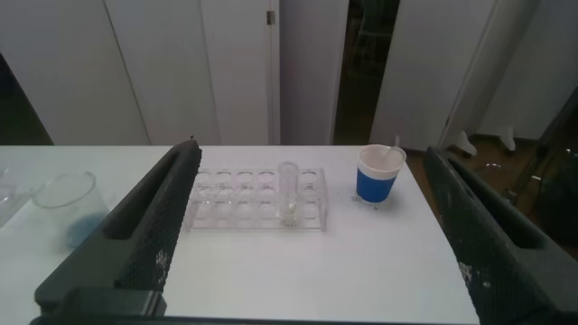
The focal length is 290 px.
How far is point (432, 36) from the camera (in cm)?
138.6
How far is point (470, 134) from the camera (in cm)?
188.6
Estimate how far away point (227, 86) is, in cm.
128.7
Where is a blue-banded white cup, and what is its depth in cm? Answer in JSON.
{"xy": [380, 162], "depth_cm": 51.0}
